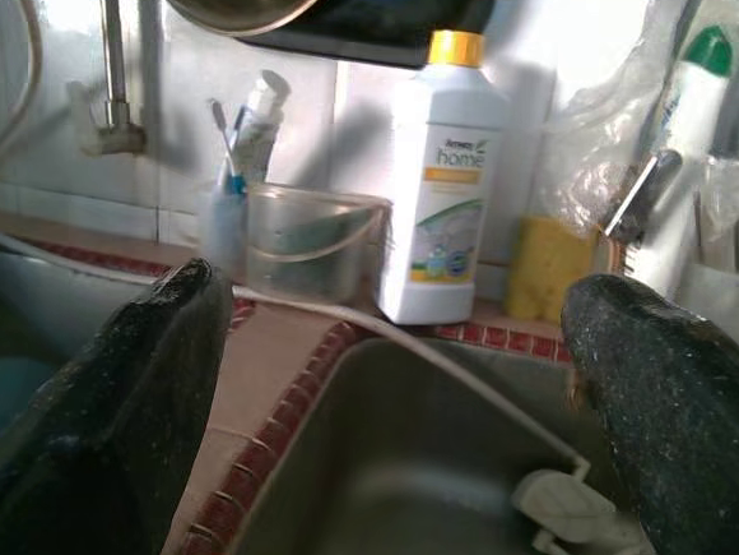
Report the depth value at the point at (170, 481). A rough figure will do.
7 centimeters
Depth of the point at (368, 320) from the viewer? A rough figure will do.
41 centimeters
Give the depth of the point at (233, 142) relative to the camera. A rough figure will do.
42 centimeters
I'm wondering how far the point at (724, 251) is from the point at (628, 21). A rough figure will do.
19 centimeters
Which has the larger depth value, the point at (390, 444) or the point at (438, 188)?
The point at (390, 444)
Check: the point at (628, 21) nearer than 30 centimeters to camera?
No
At what distance from the camera does the point at (724, 251) appear? A rough figure will do.
39 centimeters
